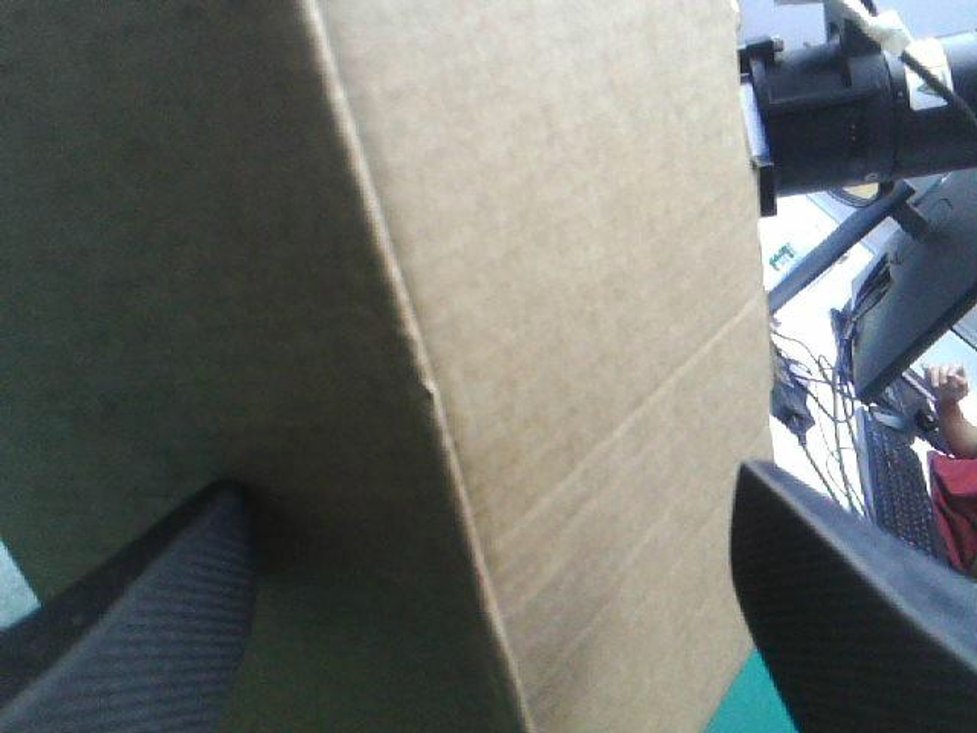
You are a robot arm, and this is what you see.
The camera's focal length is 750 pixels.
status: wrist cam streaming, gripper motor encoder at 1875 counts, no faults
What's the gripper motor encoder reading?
1875 counts
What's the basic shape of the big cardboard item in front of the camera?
rectangular box
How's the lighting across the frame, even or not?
It's uneven, with the left side of the close-up object in dark shadow and the background on the right very bright.
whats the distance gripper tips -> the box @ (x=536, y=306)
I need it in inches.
approximately 1.4 in
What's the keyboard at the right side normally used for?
typing on a computer
